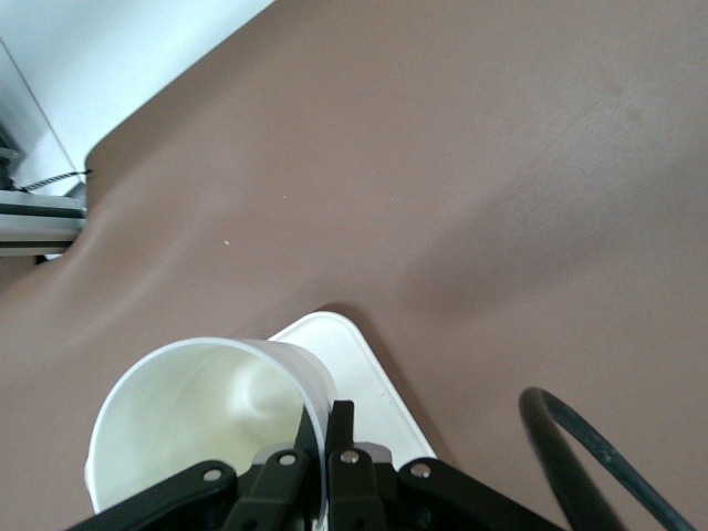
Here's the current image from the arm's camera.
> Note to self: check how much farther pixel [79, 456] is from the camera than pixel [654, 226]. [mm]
Around 122 mm.
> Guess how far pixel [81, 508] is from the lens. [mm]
Around 414 mm.
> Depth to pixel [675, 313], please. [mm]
Around 289 mm.
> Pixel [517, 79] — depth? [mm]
Around 303 mm.
